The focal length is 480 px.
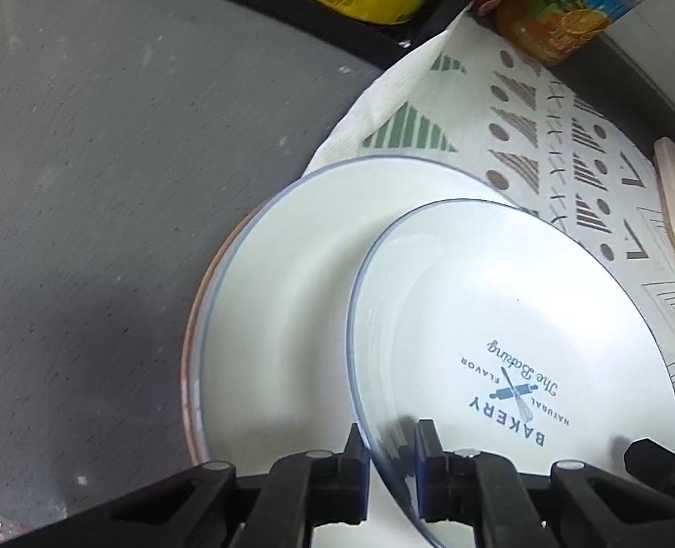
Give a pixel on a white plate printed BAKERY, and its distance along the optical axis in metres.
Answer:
(515, 329), 0.200 metres

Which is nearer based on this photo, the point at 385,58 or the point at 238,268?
the point at 238,268

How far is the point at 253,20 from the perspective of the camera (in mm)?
256

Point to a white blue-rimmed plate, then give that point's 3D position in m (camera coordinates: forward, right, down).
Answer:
(286, 303), at (0.159, -0.017, 0.010)

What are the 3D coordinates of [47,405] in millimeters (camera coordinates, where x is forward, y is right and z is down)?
(153, -114, 47)

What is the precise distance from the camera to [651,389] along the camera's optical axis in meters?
0.192

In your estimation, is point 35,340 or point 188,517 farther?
point 35,340

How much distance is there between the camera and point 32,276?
16.6 centimetres

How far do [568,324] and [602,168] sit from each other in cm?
22.8

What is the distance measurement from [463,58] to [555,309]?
212 mm

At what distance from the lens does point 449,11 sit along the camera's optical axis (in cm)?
23.8

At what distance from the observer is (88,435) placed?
15.6 cm

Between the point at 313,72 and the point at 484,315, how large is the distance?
0.554 ft

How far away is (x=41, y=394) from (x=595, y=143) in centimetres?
44.0

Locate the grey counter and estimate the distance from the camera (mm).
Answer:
[50,182], 180 mm

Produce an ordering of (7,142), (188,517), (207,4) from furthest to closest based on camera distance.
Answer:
(207,4)
(7,142)
(188,517)

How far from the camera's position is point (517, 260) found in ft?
0.674

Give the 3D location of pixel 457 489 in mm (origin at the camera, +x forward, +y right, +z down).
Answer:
(98, 27, 49)

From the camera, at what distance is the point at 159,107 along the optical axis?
21.3 cm

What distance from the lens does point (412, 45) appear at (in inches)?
10.23
